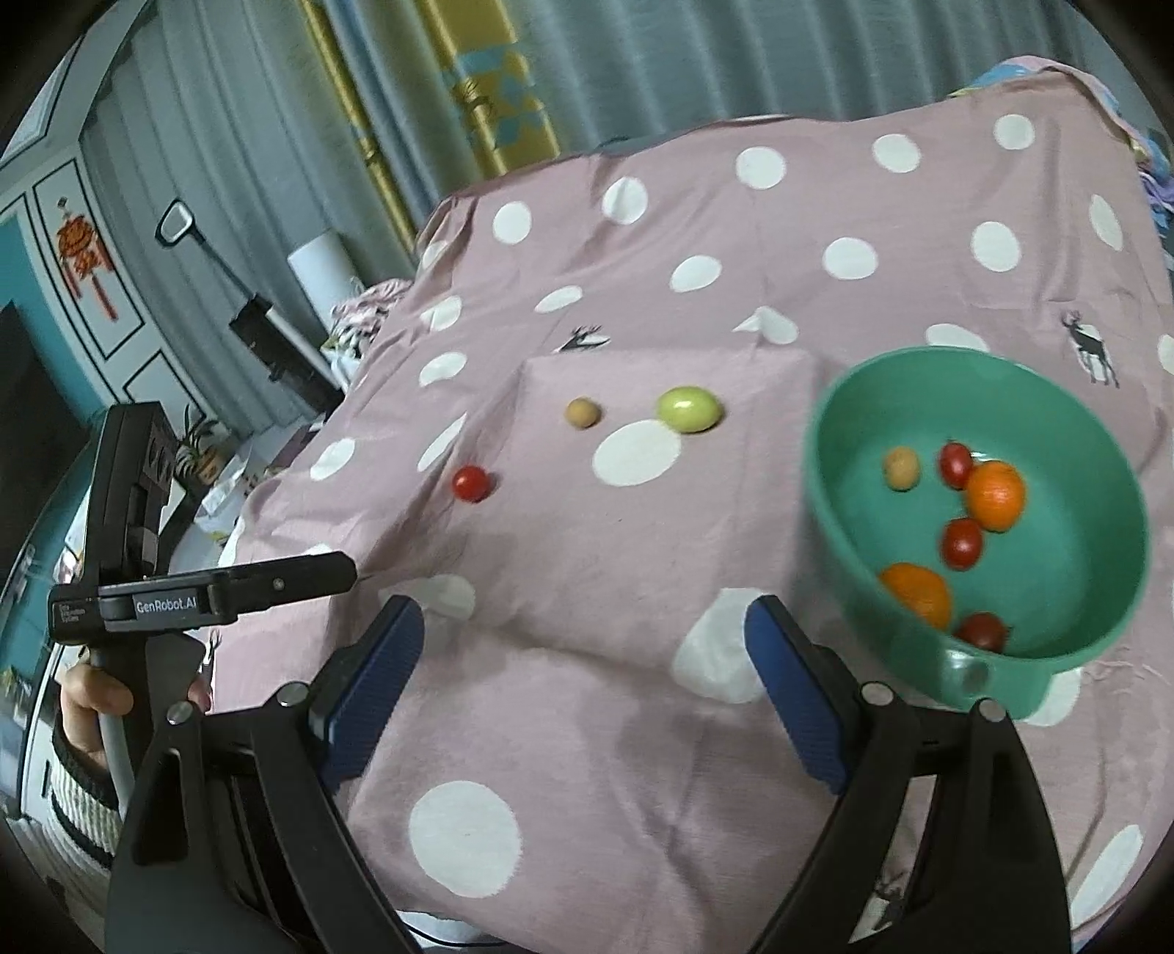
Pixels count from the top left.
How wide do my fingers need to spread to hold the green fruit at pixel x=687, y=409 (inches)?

About 1.4 inches

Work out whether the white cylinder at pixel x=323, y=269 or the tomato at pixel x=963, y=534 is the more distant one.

The white cylinder

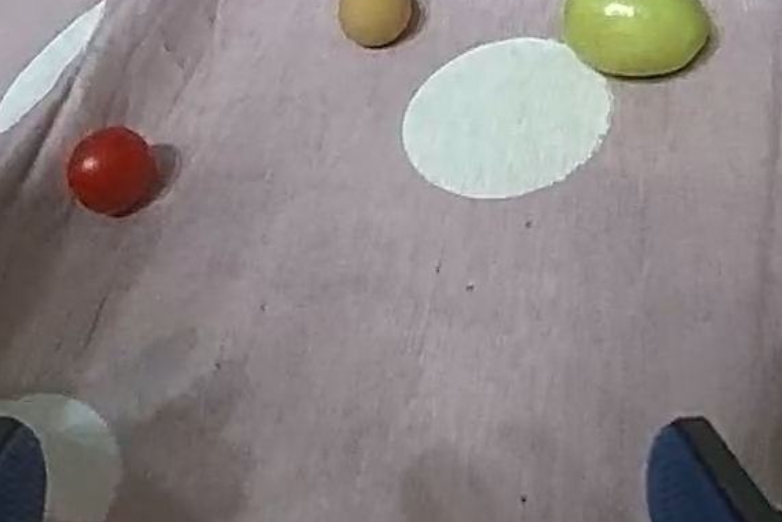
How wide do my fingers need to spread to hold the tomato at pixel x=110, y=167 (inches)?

About 1.2 inches

